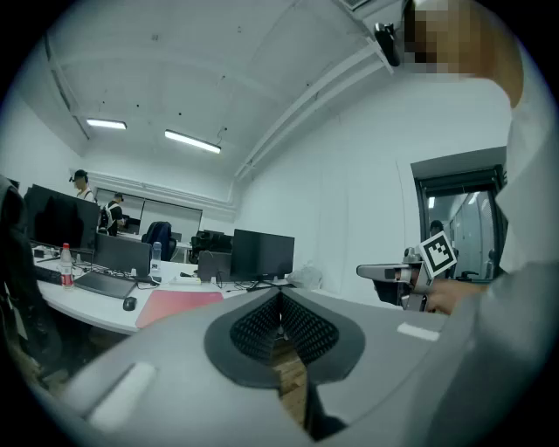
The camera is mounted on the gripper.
<question>How far is the point @ (180, 303) from where the picture was taken (cm)? Number only.</question>
<answer>54.4</answer>
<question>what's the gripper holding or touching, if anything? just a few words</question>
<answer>a brownish, wood-looking piece, it seems</answer>
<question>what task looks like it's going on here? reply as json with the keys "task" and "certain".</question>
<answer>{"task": "handling a brownish piece with a gripper over a pale surface", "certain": false}</answer>
<question>How much extra depth does the spot at (217, 216) have over the spot at (311, 229) (cm)? Number only.</question>
<answer>234.6</answer>
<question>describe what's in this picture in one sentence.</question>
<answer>a fisheye view of an office-like room with white walls, desks holding monitors and laptops, a few people around, and a dark gripper in front over a pale surface.</answer>
